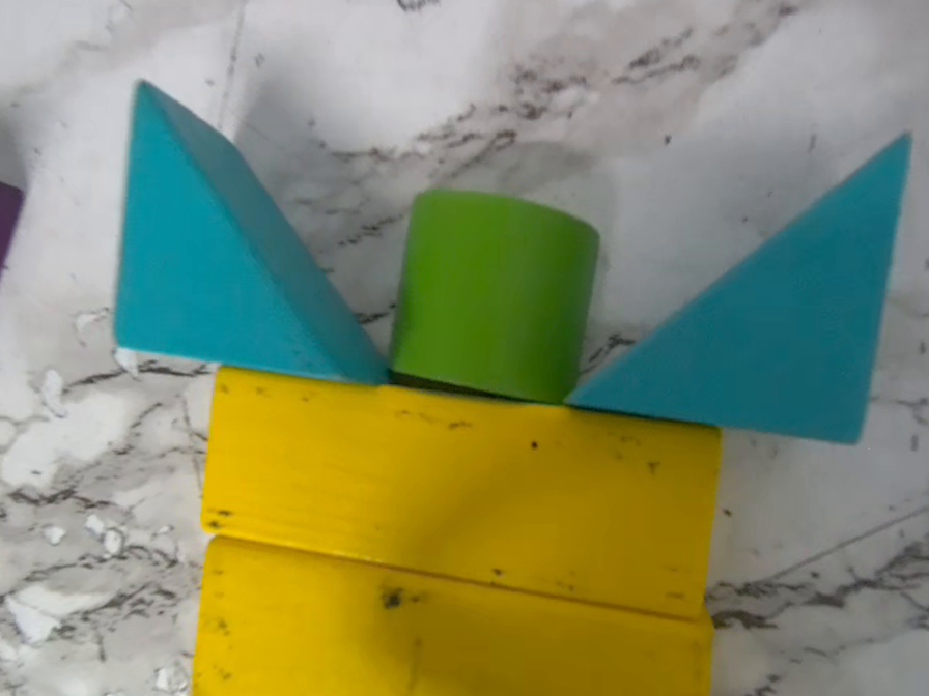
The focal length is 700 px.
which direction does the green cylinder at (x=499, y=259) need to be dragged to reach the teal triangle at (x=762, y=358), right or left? Right
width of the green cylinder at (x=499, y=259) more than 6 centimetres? No
